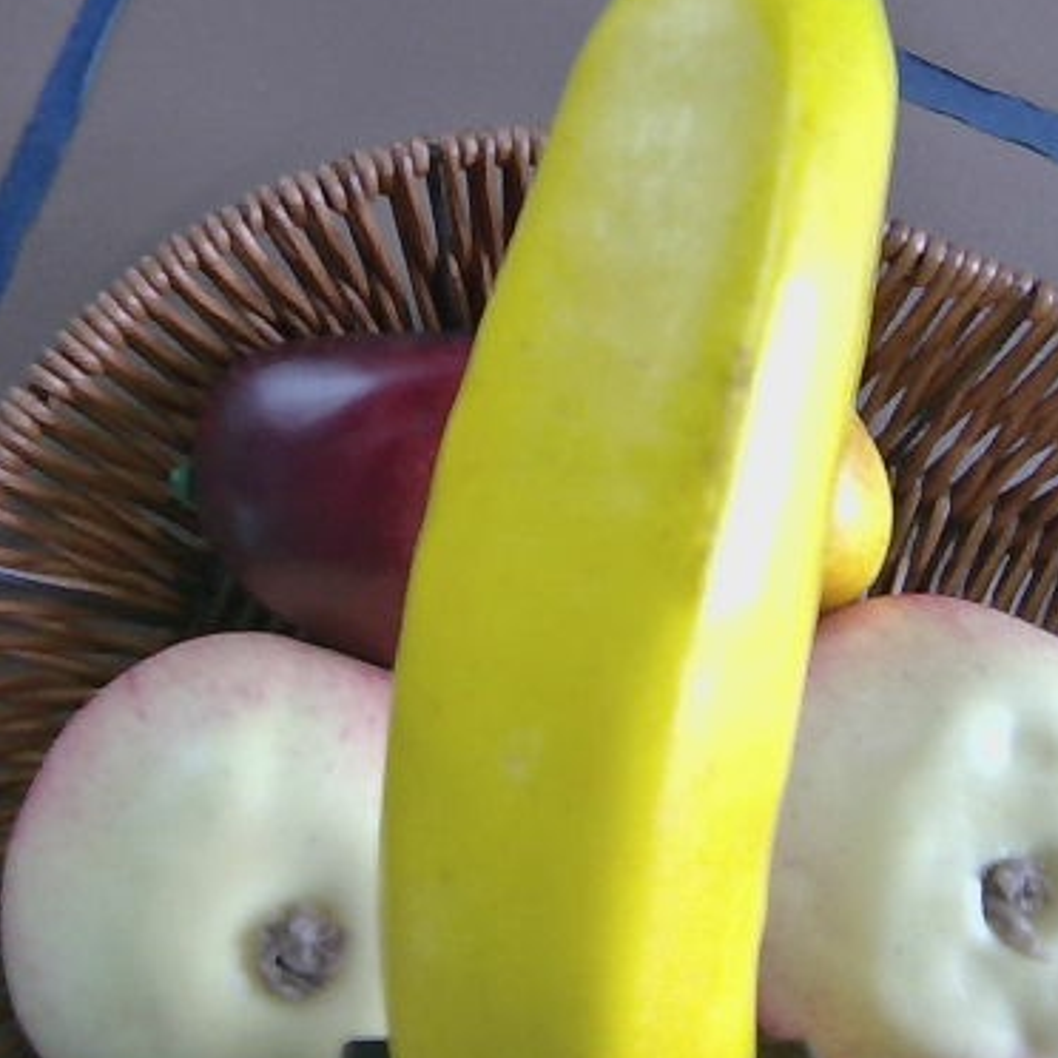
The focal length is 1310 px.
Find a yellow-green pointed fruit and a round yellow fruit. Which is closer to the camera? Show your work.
Yellow-green pointed fruit: at (612, 587), depth: about 10.8 cm
Round yellow fruit: at (860, 536), depth: about 22.4 cm
Comparison: 10.8 < 22.4
Answer: yellow-green pointed fruit
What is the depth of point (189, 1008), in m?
0.18
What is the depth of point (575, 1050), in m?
0.11
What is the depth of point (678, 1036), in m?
0.11
